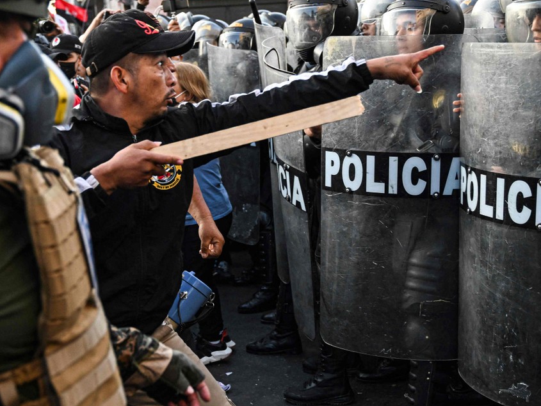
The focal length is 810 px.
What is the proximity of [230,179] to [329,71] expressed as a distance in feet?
10.7

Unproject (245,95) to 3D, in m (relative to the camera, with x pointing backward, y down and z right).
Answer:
(-3.14, -0.42, -0.10)

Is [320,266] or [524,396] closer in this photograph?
[524,396]

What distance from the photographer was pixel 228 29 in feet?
23.4

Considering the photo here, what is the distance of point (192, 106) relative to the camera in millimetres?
3168

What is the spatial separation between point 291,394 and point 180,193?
1.99 m

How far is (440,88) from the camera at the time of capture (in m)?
3.50

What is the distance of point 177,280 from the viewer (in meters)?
2.91

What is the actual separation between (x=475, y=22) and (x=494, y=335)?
2902 millimetres

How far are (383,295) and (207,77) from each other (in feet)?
11.4

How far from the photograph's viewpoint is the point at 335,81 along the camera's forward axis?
2938 mm

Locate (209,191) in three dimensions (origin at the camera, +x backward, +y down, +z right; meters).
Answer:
(-5.24, -0.08, -0.40)

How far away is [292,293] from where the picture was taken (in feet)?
13.8

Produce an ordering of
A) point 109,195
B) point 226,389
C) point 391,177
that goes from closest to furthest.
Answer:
point 109,195, point 391,177, point 226,389

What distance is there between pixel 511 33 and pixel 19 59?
2.57 m

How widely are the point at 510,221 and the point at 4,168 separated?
2178 millimetres

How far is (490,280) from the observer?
3171mm

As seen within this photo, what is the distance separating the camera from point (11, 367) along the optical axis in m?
1.36

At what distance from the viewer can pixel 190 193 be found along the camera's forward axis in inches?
118

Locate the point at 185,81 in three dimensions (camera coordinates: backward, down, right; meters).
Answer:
(-5.24, -0.79, -0.55)

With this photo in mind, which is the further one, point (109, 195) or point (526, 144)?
point (526, 144)

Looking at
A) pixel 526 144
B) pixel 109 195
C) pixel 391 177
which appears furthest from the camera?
pixel 391 177

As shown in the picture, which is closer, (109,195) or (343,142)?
(109,195)
